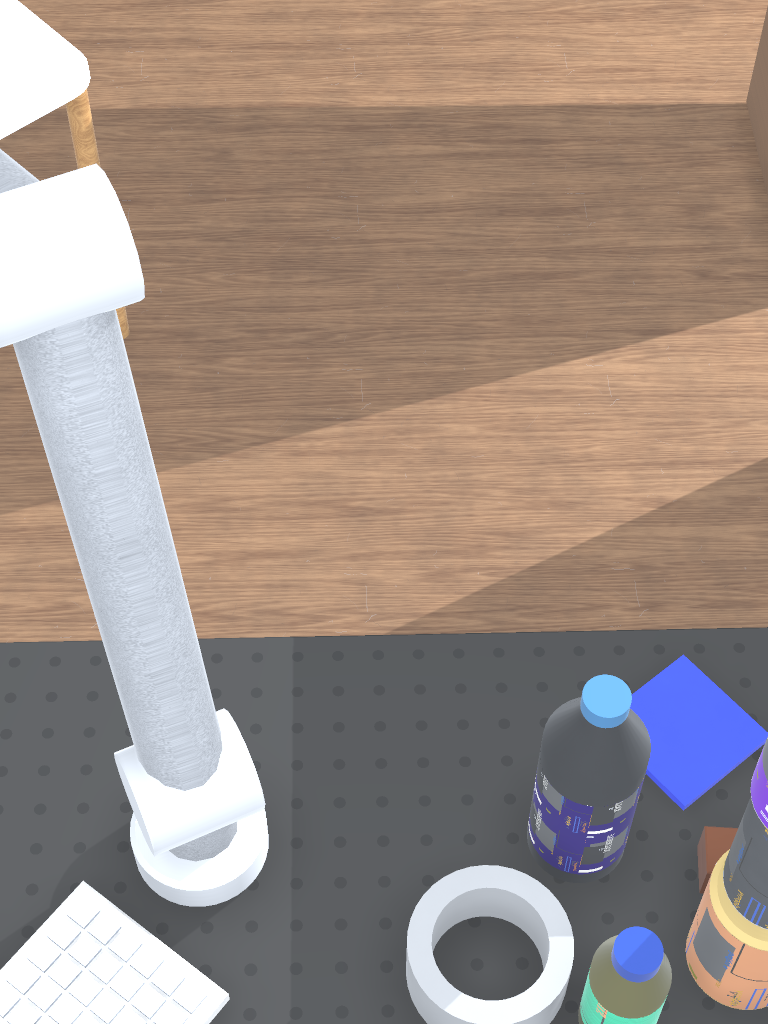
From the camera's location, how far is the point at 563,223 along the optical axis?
2.49 metres

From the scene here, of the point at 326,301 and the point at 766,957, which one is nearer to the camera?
the point at 766,957

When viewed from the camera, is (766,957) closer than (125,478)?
No

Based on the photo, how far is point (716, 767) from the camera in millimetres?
1219

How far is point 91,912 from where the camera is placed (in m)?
1.14

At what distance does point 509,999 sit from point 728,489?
4.062ft

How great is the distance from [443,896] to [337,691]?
0.661 ft

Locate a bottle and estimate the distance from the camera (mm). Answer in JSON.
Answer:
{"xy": [626, 980], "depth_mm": 1030}

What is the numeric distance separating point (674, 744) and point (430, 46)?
1755 millimetres

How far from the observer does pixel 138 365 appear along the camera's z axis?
2332 mm

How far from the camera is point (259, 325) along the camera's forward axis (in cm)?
237.5

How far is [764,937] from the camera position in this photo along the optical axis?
103.8cm

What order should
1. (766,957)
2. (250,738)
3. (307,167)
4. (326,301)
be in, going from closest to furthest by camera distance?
(766,957)
(250,738)
(326,301)
(307,167)

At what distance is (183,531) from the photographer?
2.17 meters

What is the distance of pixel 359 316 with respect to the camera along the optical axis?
7.827 ft

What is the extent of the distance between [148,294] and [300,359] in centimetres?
24.9

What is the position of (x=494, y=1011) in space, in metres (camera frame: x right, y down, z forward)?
(0.070, 0.314, 1.074)

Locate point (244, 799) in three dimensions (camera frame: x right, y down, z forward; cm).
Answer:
(-8.9, 18.4, 109.0)
